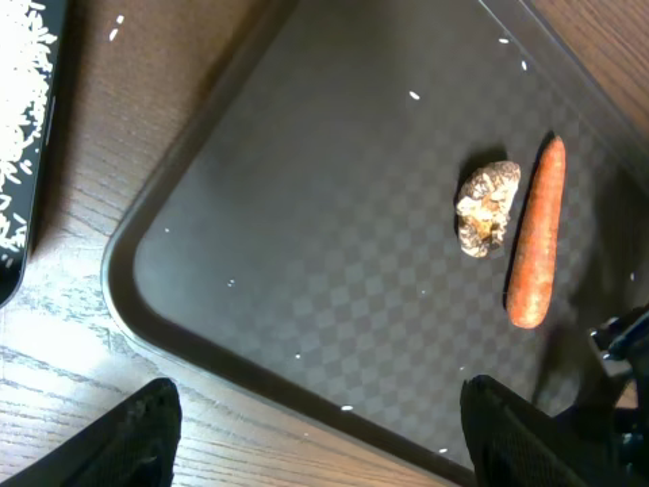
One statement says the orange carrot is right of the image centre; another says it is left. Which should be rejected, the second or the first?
The second.
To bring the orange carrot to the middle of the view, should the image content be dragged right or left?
Left.
